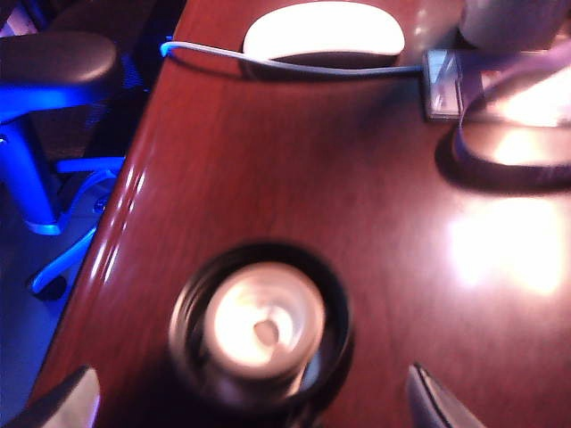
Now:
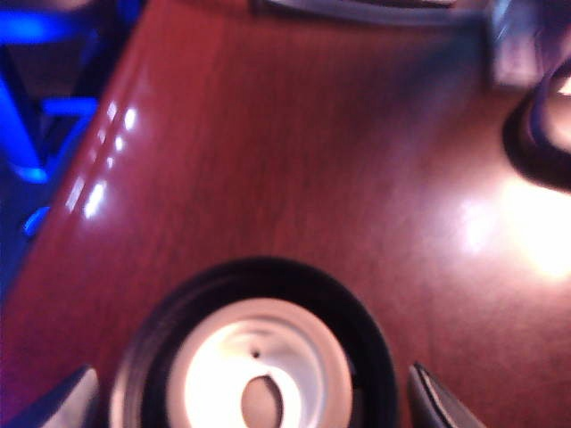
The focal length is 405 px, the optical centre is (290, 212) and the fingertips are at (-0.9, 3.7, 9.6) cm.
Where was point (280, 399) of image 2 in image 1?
[277, 330]
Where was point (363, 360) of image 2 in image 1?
[331, 307]
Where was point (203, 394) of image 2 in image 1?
[227, 328]
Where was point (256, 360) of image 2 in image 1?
[259, 310]
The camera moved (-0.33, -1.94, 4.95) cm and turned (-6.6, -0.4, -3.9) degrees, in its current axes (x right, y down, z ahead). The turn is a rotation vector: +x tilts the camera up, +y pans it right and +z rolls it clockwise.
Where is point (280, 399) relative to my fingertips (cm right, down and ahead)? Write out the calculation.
In image 1: (277, 330)
Lens distortion: small
Corrected for the turn = (277, 330) rotated by (6.6, 0.4, 3.9) degrees = (274, 280)
Shift in y = 280 - 399 = -119 px
Pixels from centre = 280 - 212 = 68 px
Depth = (focal length * move down - pixels from centre * move ahead) / shift = (405 * (-1.94) - 68 * 4.95) / (-119) = (-785.7 - 336.6) / (-119) = -1122.3 / (-119) = 9.4 cm
Right of the camera = (x - centre x) * depth / focal length = (280 - 290) * 9.4 / 405 = -0.2 cm
Down from the camera = (y - centre y) * depth / focal length = (399 - 212) * 9.4 / 405 = 4.3 cm
Offset = (right, down, depth) - fingertips = (-0.2, 4.3, 9.4) - (-0.9, 3.7, 9.6) = (0.7, 0.6, -0.2) cm
Between the fingers? yes
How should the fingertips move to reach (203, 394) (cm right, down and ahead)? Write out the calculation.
In image 1: (227, 328)
Lens distortion: small
Corrected for the turn = (227, 328) rotated by (6.6, 0.4, 3.9) degrees = (225, 275)
Shift in y = 275 - 394 = -119 px
Pixels from centre = 275 - 212 = 63 px
Depth = (focal length * move down - pixels from centre * move ahead) / shift = (405 * (-1.94) - 63 * 4.95) / (-119) = (-785.7 - 311.85) / (-119) = -1097.55 / (-119) = 9.2 cm
Right of the camera = (x - centre x) * depth / focal length = (203 - 290) * 9.2 / 405 = -2.0 cm
Down from the camera = (y - centre y) * depth / focal length = (394 - 212) * 9.2 / 405 = 4.1 cm
Offset = (right, down, depth) - fingertips = (-2.0, 4.1, 9.2) - (-0.9, 3.7, 9.6) = (-1.1, 0.4, -0.4) cm
Between the fingers? yes
